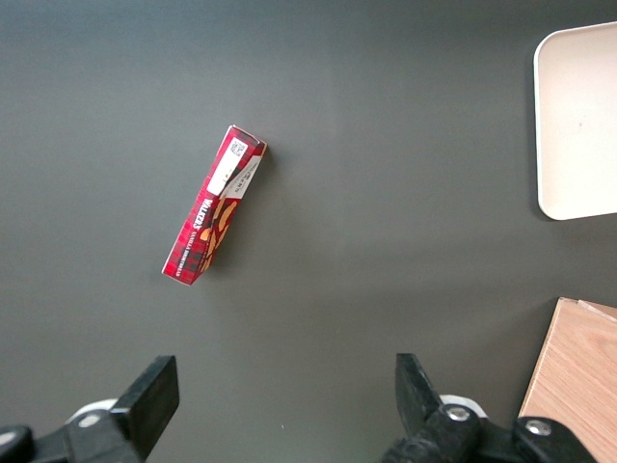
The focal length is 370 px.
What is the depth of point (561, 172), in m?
0.56
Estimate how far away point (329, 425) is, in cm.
62.9
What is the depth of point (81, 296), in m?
0.59
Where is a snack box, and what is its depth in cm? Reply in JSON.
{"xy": [213, 202], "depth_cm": 46.3}
